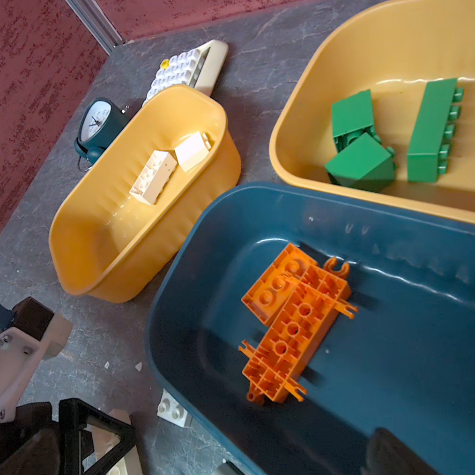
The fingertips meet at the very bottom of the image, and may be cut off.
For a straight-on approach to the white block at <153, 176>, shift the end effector 69 mm to the left and 13 mm up.
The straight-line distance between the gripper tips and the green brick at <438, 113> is 265 mm.
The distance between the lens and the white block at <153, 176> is 398 mm.
